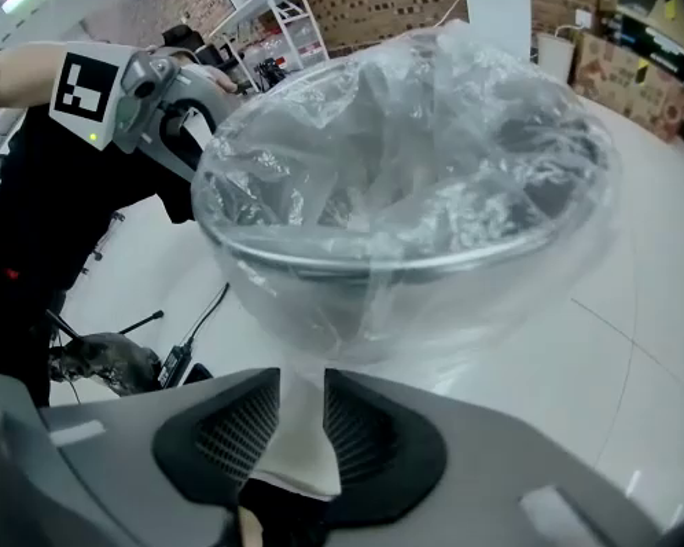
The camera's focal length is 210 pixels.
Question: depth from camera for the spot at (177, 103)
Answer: approx. 0.118 m

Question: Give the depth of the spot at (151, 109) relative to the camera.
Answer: approx. 0.106 m

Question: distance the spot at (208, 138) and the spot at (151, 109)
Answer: approx. 1.775 m

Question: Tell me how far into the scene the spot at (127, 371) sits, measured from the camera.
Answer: approx. 0.277 m

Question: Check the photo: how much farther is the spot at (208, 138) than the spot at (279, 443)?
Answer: approx. 1.012 m

